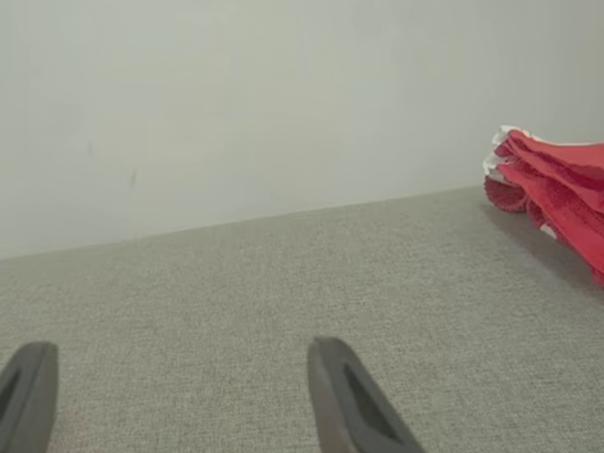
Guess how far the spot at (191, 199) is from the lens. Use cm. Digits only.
61.8
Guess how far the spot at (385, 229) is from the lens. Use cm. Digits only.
40.7
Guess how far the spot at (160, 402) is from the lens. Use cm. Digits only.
25.5
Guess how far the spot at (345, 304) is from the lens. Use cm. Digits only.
31.7
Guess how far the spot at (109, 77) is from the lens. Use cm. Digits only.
57.5
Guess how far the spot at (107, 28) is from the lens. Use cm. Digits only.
56.2
